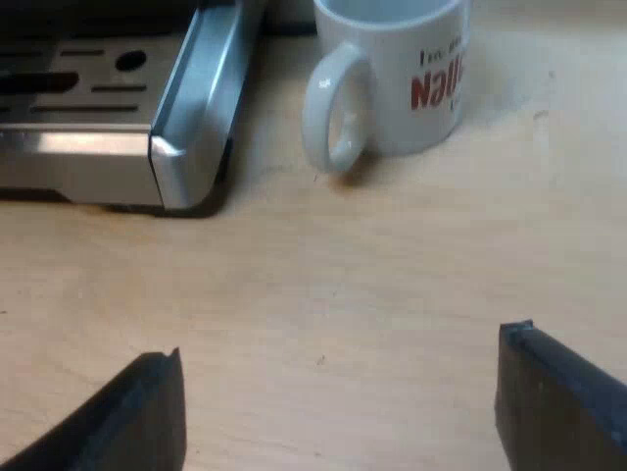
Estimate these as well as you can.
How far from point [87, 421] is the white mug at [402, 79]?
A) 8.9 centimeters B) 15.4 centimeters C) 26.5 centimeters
C
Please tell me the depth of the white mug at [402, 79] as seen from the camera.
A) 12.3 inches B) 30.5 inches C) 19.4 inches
A
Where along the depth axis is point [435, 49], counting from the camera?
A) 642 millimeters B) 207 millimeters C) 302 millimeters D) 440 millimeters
C
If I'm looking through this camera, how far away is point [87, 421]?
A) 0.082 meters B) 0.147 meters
A
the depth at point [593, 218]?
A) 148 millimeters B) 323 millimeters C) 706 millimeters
B
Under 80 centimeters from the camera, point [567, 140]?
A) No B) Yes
B
